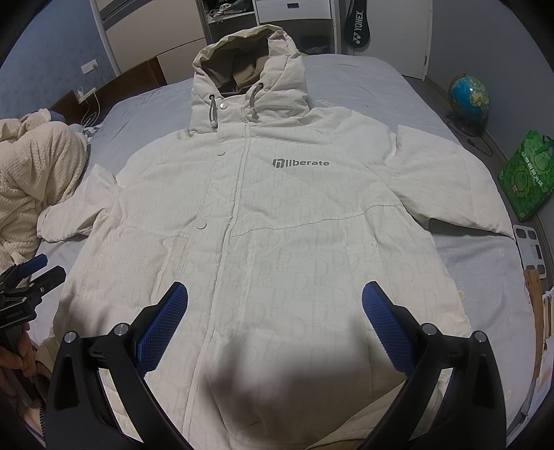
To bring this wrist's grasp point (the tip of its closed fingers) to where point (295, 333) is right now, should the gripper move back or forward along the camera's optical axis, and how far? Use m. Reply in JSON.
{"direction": "forward", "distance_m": 0.032}

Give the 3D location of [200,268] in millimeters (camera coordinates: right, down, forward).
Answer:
(-85, 46, 226)

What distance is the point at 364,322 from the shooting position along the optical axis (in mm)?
155

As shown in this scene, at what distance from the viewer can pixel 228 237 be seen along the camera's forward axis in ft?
0.806

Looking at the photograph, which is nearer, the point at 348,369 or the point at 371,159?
the point at 348,369

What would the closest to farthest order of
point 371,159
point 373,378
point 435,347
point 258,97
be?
point 435,347 < point 373,378 < point 371,159 < point 258,97

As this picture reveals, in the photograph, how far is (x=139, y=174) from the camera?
0.346m

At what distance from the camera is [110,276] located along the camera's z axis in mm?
221

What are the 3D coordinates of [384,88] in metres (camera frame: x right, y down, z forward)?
(0.324, -0.416, 0.474)

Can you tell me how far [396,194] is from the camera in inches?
9.15

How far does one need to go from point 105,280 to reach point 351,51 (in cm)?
218.5

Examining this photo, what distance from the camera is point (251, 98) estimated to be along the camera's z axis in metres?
0.336

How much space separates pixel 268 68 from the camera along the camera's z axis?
32.0cm

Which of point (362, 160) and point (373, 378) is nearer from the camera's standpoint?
point (373, 378)

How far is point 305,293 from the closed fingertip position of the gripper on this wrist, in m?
0.067

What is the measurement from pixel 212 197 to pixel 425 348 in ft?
0.951

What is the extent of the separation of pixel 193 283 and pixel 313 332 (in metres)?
0.137

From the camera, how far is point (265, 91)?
1.088ft

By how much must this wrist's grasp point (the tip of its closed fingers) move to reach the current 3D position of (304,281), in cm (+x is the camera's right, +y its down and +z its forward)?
(2.6, 1.4, 6.6)

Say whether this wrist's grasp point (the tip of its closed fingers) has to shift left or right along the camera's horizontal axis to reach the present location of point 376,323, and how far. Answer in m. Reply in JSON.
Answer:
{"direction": "right", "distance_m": 0.049}

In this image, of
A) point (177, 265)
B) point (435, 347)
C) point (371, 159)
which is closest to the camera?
point (435, 347)

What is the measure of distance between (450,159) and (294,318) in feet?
1.090

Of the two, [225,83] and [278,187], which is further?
[225,83]

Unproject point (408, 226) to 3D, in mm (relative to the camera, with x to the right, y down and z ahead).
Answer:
(153, 0, 211)

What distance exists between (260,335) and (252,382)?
43mm

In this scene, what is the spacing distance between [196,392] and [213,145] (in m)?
0.374

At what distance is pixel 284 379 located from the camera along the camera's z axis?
0.133m
